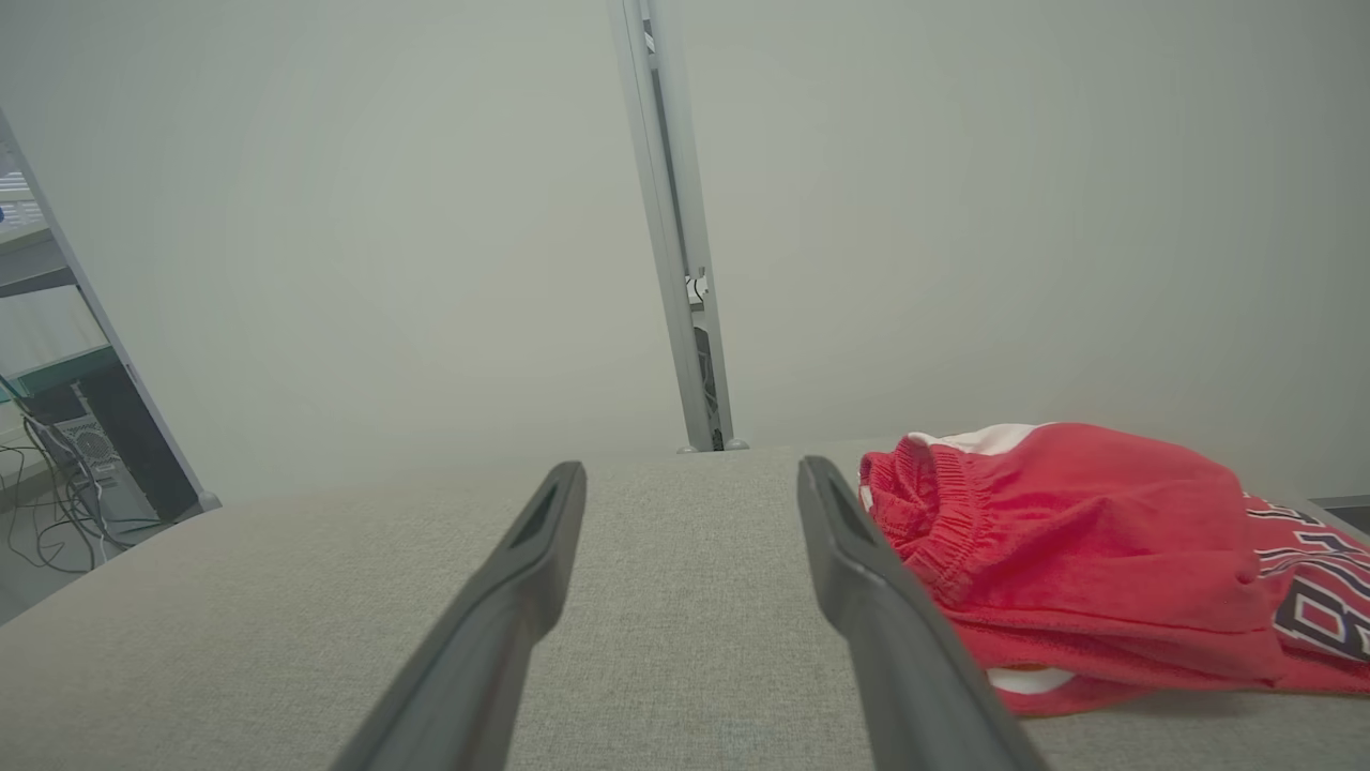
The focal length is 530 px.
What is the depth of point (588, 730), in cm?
23.6
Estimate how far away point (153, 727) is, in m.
0.278
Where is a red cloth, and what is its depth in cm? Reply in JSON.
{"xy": [1100, 560], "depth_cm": 20.7}
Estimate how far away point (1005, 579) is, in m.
0.219
